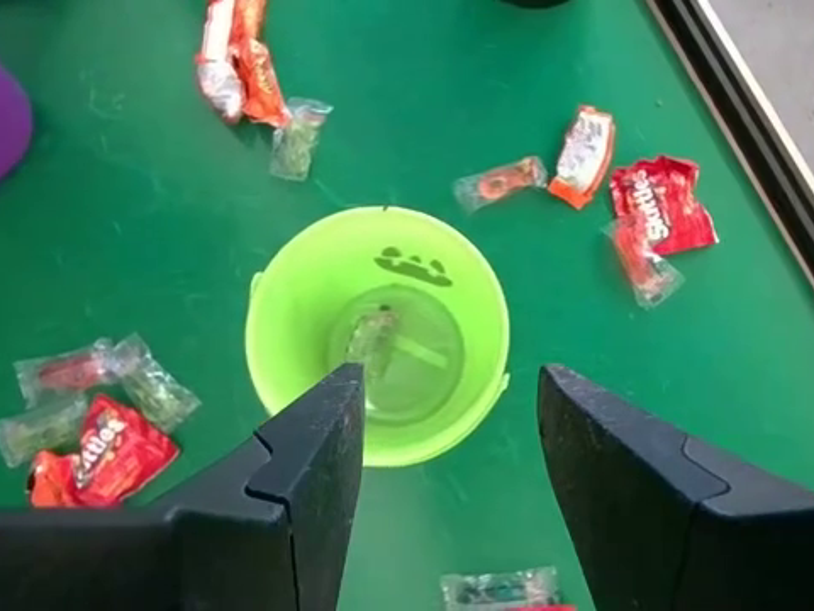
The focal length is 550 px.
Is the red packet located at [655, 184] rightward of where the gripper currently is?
Yes
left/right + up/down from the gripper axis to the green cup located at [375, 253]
The in-plane displacement from the gripper axis to the green cup located at [375, 253] amounts to 36 mm to the left and 44 mm down.
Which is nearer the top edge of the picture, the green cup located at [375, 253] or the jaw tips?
The green cup located at [375, 253] is closer to the top edge than the jaw tips.
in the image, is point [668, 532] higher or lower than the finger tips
Point [668, 532] is lower in the image.
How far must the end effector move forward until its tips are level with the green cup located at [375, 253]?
The green cup located at [375, 253] is 263 mm ahead.
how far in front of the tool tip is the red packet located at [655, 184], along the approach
Approximately 336 mm.
